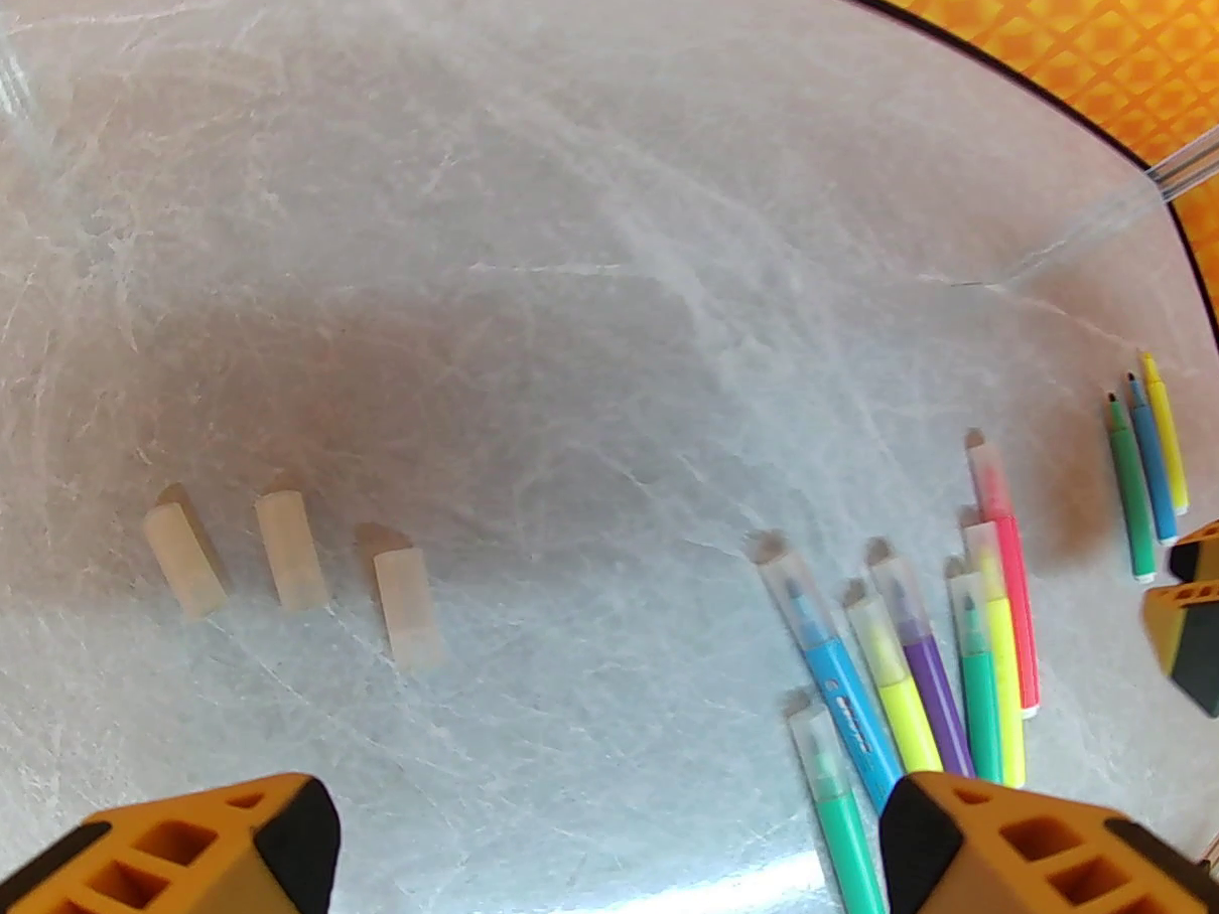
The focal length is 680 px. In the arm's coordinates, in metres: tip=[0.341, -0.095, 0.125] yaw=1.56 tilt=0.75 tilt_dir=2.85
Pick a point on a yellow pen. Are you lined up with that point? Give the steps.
Yellow pen: pixel (871, 623)
Where the gripper would land if it went straight down: (463, 707)
Offset right in the picture: about 0.150 m
Offset up in the picture: about 0.023 m
Picture right, in the arm's axes = (cos(yaw), sin(yaw)) = (cos(1.56), sin(1.56)) = (0.011, 1.000)
Picture up, in the arm's axes = (-sin(yaw), cos(yaw)) = (-1.000, 0.011)
Move = offset right * picture right + offset up * picture up = 0.150 * (0.011, 1.000) + 0.023 * (-1.000, 0.011) = (-0.021, 0.150) m
Goal = tip + move = (0.341, -0.095) + (-0.021, 0.150) = (0.320, 0.055) m
Length of the move = sqrt((-0.021)^2 + 0.150^2) = 0.151 m
Lined up (within 0.02 m)? 0.151 >= 0.02, so no
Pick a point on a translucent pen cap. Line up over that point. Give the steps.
Translucent pen cap: pixel (818, 745)
Where the gripper would land if it went straight down: (463, 707)
Offset right in the picture: about 0.124 m
Offset up in the picture: about -0.022 m
Picture right, in the arm's axes = (cos(yaw), sin(yaw)) = (cos(1.56), sin(1.56)) = (0.011, 1.000)
Picture up, in the arm's axes = (-sin(yaw), cos(yaw)) = (-1.000, 0.011)
Move = offset right * picture right + offset up * picture up = 0.124 * (0.011, 1.000) + (-0.022) * (-1.000, 0.011) = (0.023, 0.124) m
Goal = tip + move = (0.341, -0.095) + (0.023, 0.124) = (0.364, 0.029) m
Length of the move = sqrt(0.023^2 + 0.124^2) = 0.126 m
Lined up already (within 0.02 m)? 0.126 >= 0.02, so no
